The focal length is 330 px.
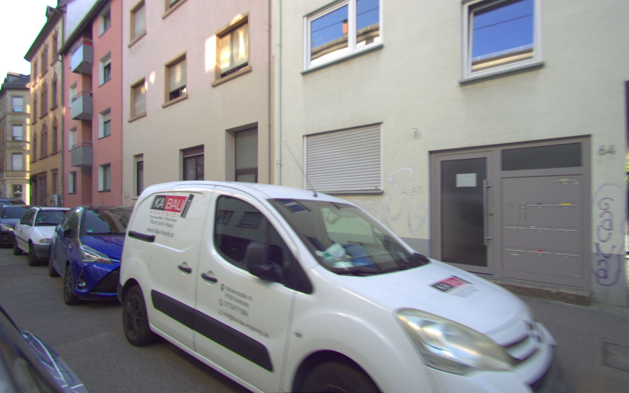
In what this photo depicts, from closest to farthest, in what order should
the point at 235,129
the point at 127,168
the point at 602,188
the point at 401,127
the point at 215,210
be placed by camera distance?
the point at 215,210 → the point at 602,188 → the point at 401,127 → the point at 235,129 → the point at 127,168

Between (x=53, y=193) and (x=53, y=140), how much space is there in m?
3.89

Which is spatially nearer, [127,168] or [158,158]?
[158,158]

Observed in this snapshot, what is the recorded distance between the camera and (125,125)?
49.1 feet

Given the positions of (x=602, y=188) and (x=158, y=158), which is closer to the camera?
(x=602, y=188)

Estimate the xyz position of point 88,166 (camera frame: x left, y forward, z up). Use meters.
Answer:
(12.97, 19.19, 1.64)

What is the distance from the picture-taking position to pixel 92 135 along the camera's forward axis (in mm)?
18002

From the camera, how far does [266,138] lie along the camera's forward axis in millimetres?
8245

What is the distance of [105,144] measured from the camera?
16568mm

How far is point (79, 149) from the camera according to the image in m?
17.9

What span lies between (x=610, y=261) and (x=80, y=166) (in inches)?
902

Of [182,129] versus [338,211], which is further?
[182,129]

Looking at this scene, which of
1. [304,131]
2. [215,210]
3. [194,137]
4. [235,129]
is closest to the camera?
[215,210]

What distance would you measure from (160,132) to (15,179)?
40.9 m

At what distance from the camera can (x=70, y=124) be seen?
21.4 m

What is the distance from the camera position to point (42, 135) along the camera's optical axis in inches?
1056

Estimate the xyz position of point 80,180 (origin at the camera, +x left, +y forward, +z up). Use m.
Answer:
(13.66, 19.49, 0.85)

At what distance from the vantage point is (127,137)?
14.7m

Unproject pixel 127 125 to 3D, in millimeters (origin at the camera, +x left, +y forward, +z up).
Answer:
(8191, 14684, 3043)

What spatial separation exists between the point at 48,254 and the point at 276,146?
5437 millimetres

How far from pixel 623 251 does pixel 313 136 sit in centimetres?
549

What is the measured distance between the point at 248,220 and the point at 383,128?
3922mm

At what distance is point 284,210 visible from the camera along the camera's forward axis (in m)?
2.39
